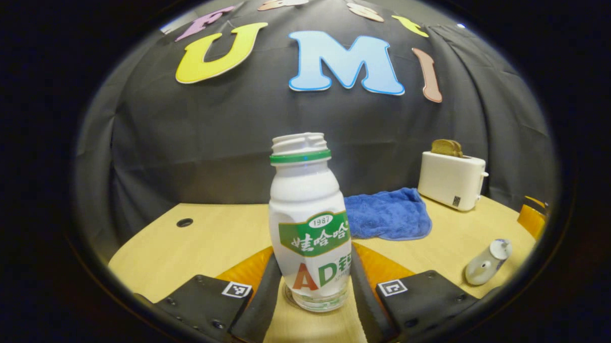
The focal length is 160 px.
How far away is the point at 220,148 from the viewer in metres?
0.430

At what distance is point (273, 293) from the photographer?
0.079 metres

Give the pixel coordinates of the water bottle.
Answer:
(311, 227)

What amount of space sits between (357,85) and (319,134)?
429mm

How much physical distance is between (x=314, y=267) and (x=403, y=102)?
572 mm

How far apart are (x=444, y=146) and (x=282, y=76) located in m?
0.542

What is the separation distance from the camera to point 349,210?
372 millimetres

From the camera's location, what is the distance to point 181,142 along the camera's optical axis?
0.413 meters

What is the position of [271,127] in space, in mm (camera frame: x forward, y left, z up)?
(424, 95, 138)

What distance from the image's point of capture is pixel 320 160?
0.095 meters

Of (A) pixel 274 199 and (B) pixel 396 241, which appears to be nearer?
(A) pixel 274 199

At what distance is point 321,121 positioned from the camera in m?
0.426

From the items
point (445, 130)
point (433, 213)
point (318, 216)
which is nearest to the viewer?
point (318, 216)

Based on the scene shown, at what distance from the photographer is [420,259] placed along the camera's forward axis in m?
0.187

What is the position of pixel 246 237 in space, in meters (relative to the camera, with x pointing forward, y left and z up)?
(0.334, 0.141, -0.175)

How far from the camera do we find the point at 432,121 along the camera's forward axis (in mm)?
441

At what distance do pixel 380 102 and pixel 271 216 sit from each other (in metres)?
0.491

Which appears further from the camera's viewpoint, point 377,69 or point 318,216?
point 377,69
